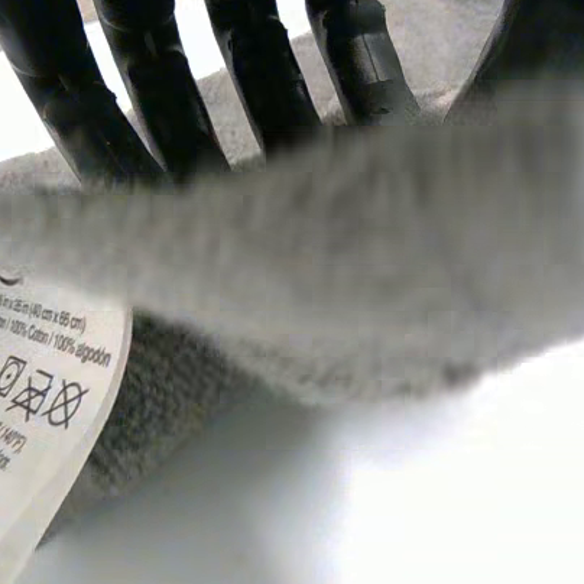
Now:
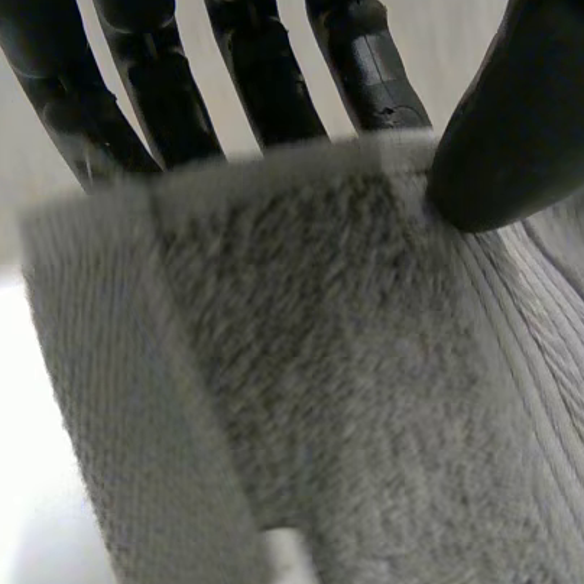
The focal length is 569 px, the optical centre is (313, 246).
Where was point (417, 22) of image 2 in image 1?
out of view
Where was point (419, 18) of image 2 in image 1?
out of view
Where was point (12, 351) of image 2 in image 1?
out of view
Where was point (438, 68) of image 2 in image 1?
out of view
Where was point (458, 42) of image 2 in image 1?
out of view
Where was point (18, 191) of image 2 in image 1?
out of view
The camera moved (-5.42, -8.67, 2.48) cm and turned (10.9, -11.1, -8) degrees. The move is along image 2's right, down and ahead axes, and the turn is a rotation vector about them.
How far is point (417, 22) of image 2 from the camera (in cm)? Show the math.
Match in image 1: out of view, so can't triangulate
Estimated depth: about 64.1 cm
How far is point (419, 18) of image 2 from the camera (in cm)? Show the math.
Match in image 1: out of view, so can't triangulate
Estimated depth: about 64.0 cm
